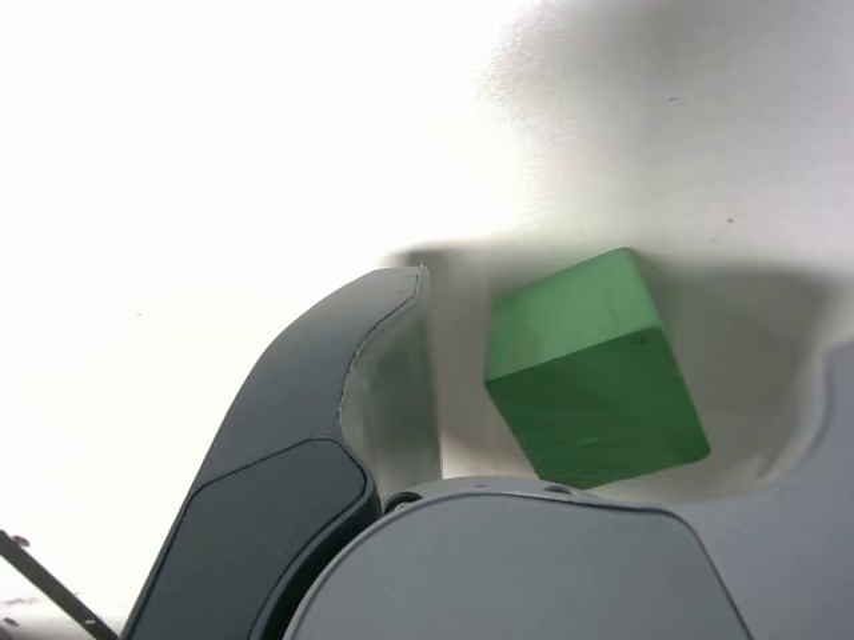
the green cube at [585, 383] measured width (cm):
3.7
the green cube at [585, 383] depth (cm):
11.1
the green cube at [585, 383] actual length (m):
0.053
